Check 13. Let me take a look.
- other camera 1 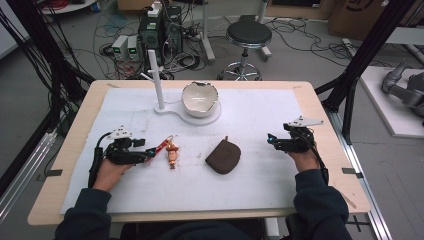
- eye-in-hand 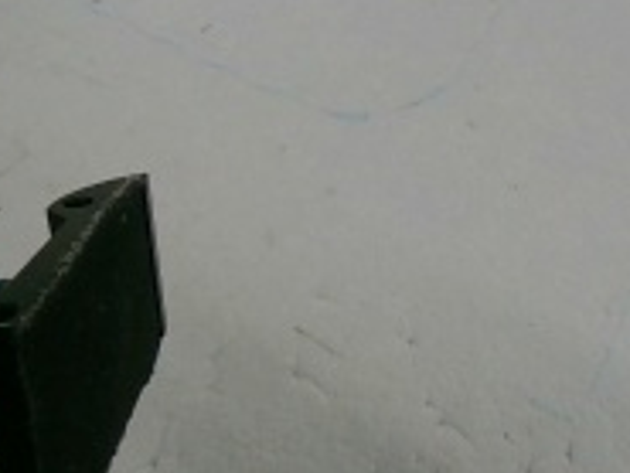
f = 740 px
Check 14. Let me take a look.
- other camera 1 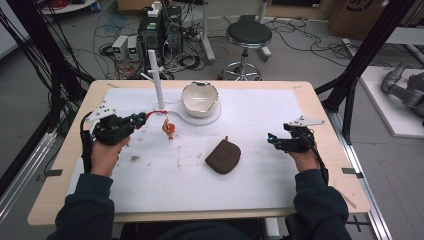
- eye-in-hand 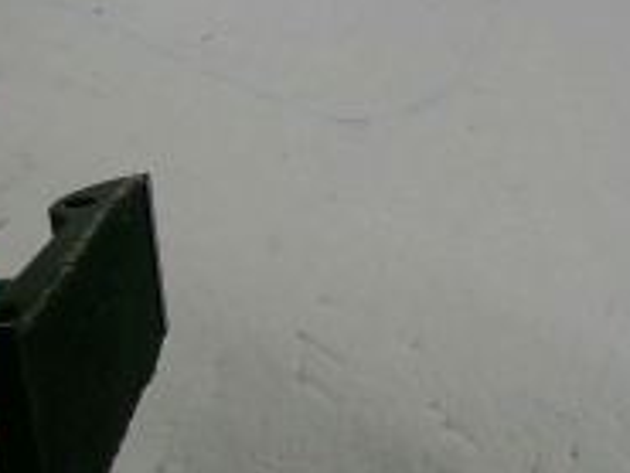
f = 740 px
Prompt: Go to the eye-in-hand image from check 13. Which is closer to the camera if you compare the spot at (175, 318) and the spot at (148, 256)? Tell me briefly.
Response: Closer: the spot at (148, 256)

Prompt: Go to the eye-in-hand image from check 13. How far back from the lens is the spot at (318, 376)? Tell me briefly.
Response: 162 millimeters or so.

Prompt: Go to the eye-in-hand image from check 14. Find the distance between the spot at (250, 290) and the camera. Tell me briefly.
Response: Looks like 177 millimeters.

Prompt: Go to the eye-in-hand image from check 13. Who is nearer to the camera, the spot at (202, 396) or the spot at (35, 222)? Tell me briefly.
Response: The spot at (202, 396).

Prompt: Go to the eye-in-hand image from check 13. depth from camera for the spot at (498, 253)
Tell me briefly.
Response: Looks like 182 millimeters.

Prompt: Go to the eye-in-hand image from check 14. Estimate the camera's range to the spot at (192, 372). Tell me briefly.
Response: Looks like 164 millimeters.

